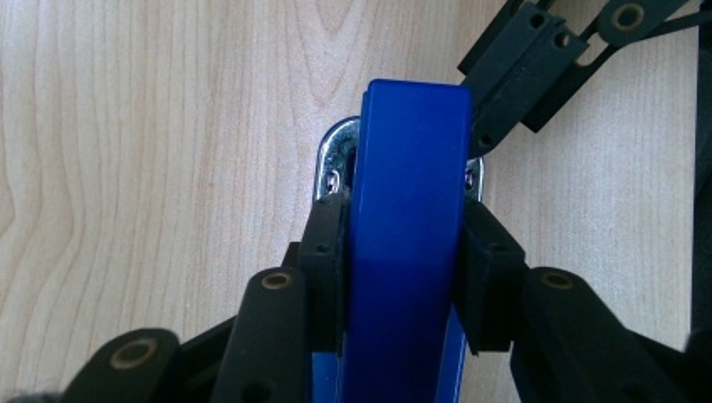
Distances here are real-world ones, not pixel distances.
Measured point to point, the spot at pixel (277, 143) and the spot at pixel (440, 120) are 8 cm apart.
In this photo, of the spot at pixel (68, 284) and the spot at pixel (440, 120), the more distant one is the spot at pixel (68, 284).
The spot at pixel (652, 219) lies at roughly 13 cm from the camera.
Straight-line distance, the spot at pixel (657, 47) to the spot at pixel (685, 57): 1 cm.
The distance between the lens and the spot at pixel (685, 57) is 13 cm.
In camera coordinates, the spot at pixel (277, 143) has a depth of 14 cm.
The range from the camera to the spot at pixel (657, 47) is 13 cm.
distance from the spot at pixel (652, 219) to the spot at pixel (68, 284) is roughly 22 cm
